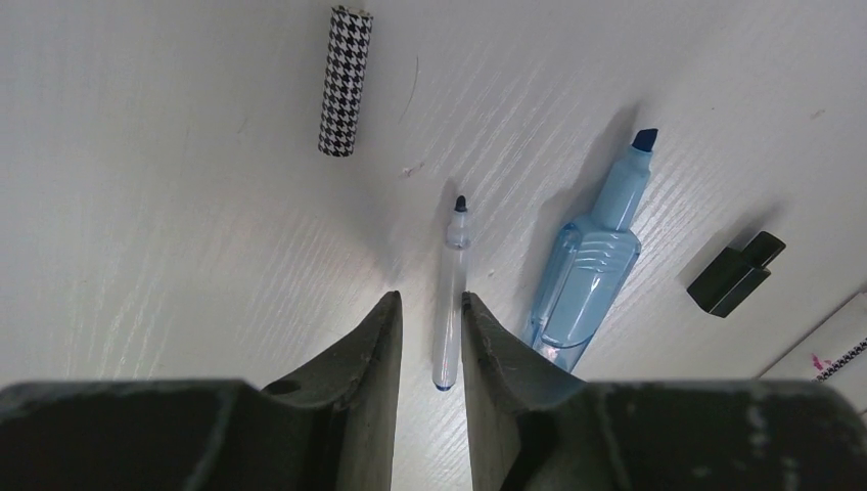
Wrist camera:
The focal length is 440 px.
[request] Does the black cap at pixel (x=735, y=273) fit in 3.7 centimetres of space side to side? Format: JSON
[reply] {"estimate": true}
[request] camera to the thin white pen distance pls
Answer in centimetres. Format: JSON
[reply] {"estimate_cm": 15.2}
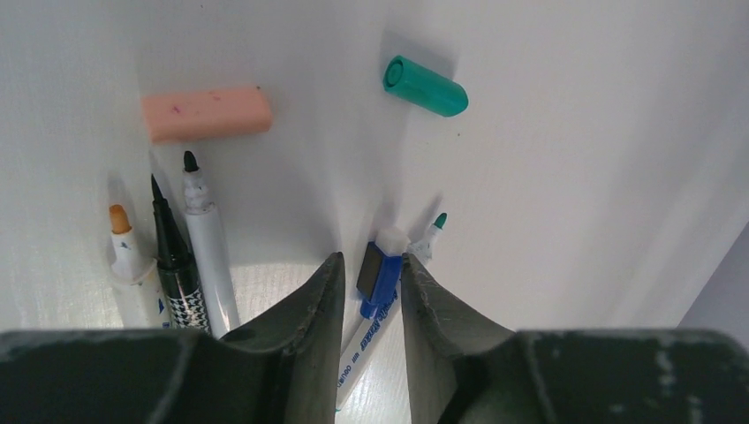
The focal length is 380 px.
[request] Does the teal pen cap at pixel (x=412, y=81) fit in 3 centimetres of space side to side? Format: JSON
[reply] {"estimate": true}
[request] camera to the teal pen cap at pixel (x=412, y=81) distance pls
Answer in centimetres. Format: JSON
[reply] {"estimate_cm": 12.1}
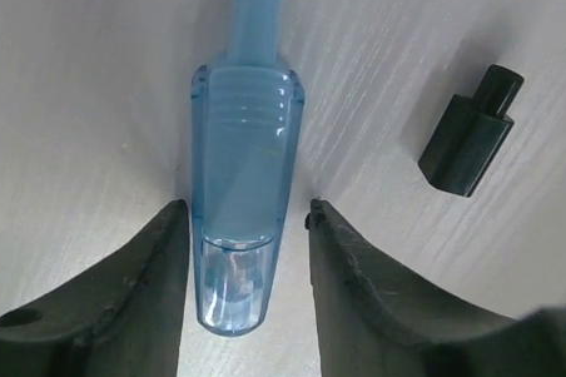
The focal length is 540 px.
[request] camera to the black cap at pixel (x=475, y=124) distance pls
Answer in centimetres. Format: JSON
[reply] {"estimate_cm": 13.2}
